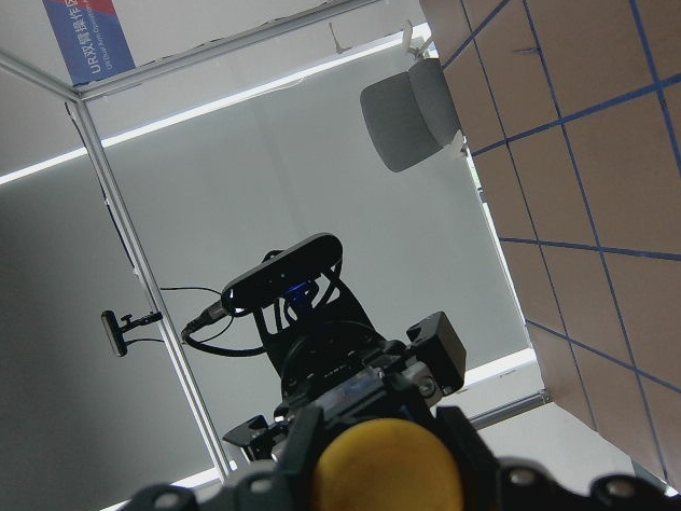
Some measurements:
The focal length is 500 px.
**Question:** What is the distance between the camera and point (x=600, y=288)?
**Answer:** 94.6 centimeters

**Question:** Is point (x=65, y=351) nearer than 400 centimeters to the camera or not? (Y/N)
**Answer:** Y

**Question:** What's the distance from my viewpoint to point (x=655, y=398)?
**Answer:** 89.1 centimeters

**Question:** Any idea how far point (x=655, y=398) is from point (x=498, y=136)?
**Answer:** 62.2 centimeters

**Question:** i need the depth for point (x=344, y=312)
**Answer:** 31.6 centimeters

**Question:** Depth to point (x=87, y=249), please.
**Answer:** 212.6 centimeters

